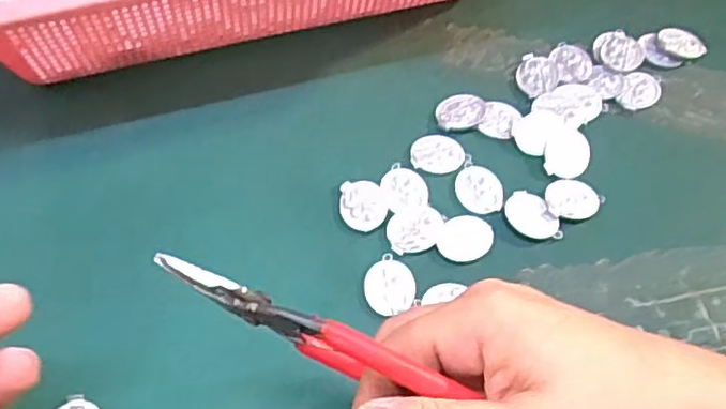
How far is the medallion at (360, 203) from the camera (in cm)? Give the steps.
Endpoints: (364, 180), (364, 232)
Real span ~ 2.4 cm
Span in the image = 232 - 180 = 52 px
Focal length ~ 710 px
Depth = focal length * real span / span in the image = 710 * 2.4 / 52 = 32.8 cm
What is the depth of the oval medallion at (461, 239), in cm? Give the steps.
Endpoints: (436, 241), (494, 241)
Real span ~ 2.5 cm
Span in the image = 494 - 436 = 58 px
Depth = focal length * real span / span in the image = 710 * 2.5 / 58 = 30.6 cm
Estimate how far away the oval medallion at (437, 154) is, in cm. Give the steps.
Endpoints: (409, 154), (465, 154)
Real span ~ 2.7 cm
Span in the image = 465 - 409 = 56 px
Depth = focal length * real span / span in the image = 710 * 2.7 / 56 = 34.2 cm
